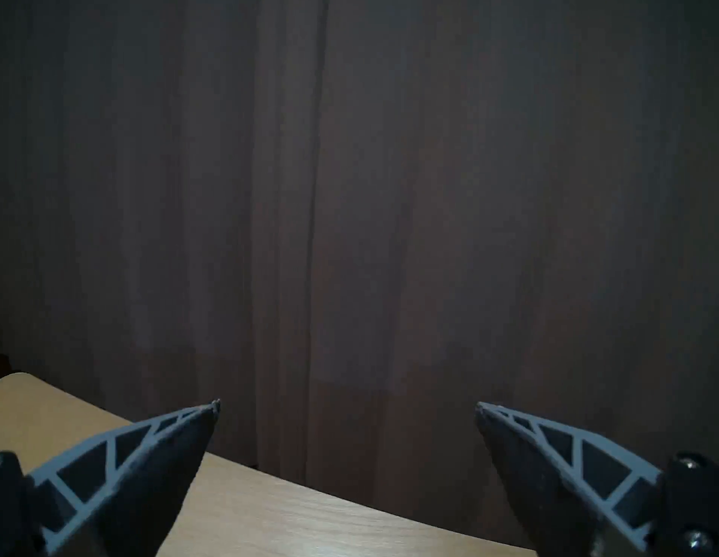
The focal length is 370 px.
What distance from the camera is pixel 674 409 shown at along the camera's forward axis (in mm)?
619

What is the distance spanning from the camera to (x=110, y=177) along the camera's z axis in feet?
2.92

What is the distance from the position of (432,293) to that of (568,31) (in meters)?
0.50

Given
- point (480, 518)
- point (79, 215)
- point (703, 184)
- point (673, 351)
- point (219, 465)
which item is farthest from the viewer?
point (79, 215)

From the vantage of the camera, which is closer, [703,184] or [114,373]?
[703,184]

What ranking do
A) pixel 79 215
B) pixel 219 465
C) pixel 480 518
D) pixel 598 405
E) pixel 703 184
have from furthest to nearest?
1. pixel 79 215
2. pixel 480 518
3. pixel 598 405
4. pixel 703 184
5. pixel 219 465

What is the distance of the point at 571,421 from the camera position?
697mm

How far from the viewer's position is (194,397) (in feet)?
3.39

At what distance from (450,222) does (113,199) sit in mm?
853

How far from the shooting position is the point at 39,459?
228 mm

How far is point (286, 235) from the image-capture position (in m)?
0.78

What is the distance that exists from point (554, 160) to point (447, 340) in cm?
38.0

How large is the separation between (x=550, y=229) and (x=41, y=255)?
4.705 feet

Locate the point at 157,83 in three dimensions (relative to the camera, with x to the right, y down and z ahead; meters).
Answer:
(-0.458, -0.450, 0.783)

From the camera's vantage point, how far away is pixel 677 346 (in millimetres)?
592

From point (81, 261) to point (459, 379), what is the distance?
110.6 centimetres

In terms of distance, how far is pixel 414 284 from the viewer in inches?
28.64

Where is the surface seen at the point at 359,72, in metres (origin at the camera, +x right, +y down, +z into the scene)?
(0.002, -0.373, 0.656)

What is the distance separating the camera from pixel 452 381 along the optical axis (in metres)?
0.76

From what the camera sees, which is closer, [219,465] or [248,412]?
[219,465]

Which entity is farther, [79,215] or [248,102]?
[79,215]

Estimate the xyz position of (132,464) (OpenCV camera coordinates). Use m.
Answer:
(-0.046, 0.037, 0.066)

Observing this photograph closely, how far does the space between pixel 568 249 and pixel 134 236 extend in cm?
100.4
